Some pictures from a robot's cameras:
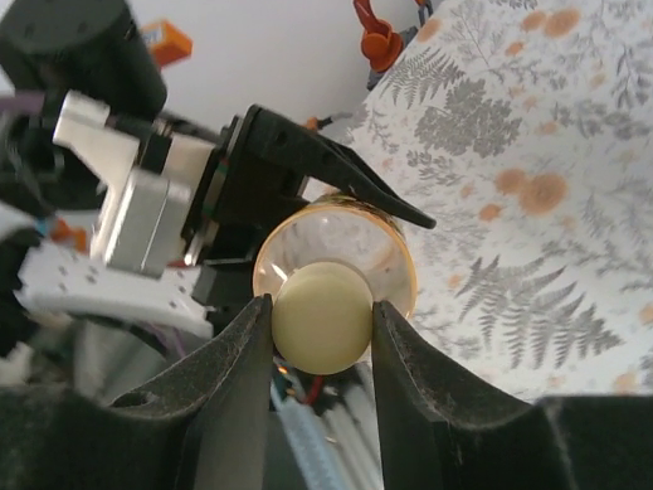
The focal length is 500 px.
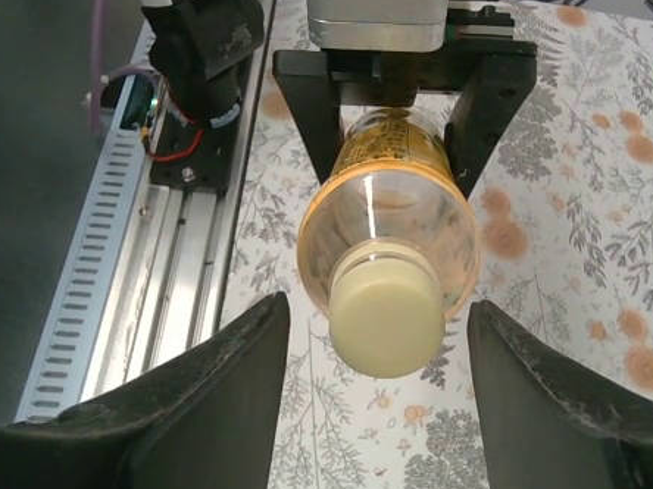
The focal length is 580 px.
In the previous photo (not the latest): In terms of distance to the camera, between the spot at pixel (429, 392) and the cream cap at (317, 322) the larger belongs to the cream cap at (317, 322).
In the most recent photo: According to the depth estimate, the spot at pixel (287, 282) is five hundred twelve millimetres from the camera.
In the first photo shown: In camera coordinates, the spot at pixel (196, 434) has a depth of sixty-three millimetres.
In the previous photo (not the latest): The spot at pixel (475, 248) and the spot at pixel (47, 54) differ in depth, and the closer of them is the spot at pixel (47, 54).
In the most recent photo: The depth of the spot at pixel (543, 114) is six hundred thirty-three millimetres.
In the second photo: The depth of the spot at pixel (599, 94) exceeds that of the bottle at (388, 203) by four hundred eighty-two millimetres.
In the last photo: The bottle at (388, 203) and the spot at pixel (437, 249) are twenty millimetres apart.
